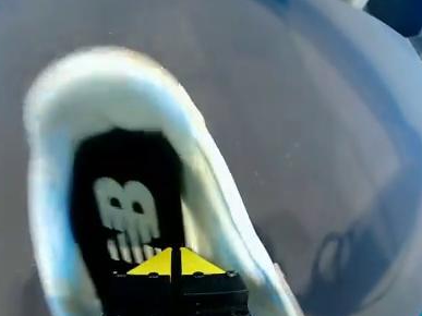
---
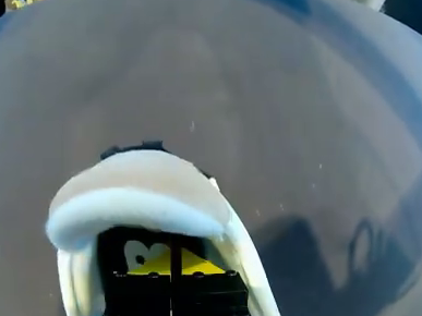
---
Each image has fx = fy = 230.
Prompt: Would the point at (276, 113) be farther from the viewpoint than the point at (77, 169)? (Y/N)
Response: Y

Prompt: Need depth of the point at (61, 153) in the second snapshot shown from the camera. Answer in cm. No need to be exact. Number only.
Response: 16

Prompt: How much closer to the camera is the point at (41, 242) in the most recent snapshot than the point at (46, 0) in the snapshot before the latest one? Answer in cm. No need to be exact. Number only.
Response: 3

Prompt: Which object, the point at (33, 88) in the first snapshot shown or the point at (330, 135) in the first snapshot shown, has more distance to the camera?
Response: point at (330, 135) in the first snapshot shown

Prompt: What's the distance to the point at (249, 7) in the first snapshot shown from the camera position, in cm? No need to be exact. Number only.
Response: 24

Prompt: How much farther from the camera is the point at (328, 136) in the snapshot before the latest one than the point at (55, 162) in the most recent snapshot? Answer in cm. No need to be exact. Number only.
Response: 6

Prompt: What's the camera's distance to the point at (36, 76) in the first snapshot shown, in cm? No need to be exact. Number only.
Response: 15

